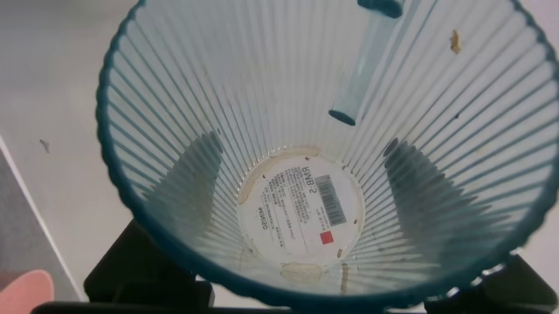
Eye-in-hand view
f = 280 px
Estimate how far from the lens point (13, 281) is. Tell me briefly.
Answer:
In this image, the depth of point (13, 281) is roughly 25.4 cm.
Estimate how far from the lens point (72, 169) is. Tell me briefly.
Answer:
In this image, the depth of point (72, 169) is roughly 29.9 cm.
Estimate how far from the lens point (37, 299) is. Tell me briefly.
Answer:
In this image, the depth of point (37, 299) is roughly 27.8 cm.
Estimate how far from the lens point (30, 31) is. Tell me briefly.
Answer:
In this image, the depth of point (30, 31) is roughly 20.8 cm.
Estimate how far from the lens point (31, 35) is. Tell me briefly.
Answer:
In this image, the depth of point (31, 35) is roughly 20.9 cm.
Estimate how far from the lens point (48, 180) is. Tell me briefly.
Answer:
In this image, the depth of point (48, 180) is roughly 29.5 cm.
